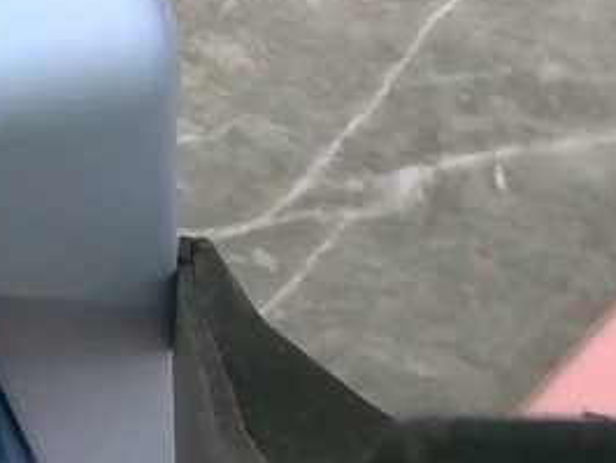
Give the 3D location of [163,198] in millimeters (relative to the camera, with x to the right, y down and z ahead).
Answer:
(-15, -3, 106)

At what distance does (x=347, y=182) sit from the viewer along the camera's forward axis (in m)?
0.353

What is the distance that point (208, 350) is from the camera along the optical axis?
0.323ft

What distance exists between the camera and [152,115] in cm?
9.4

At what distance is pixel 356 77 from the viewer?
363mm

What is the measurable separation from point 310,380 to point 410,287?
0.256 m

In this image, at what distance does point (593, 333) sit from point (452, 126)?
0.275 feet

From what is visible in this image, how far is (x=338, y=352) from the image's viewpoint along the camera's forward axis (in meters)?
0.340

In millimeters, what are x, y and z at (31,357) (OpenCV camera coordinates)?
(-35, 16, 126)

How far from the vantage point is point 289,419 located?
0.271 feet

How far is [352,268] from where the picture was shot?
347mm

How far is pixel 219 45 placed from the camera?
1.185 ft

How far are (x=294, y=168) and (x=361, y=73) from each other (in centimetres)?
4.3

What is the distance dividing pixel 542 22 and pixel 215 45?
11.7 cm

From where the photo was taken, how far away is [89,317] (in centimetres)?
12.1

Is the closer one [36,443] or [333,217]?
[36,443]

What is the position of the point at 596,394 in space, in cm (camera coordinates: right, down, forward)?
(8.0, 4.5, 31.4)

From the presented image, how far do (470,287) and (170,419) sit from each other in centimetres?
21.1

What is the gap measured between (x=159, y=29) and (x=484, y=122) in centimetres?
28.3
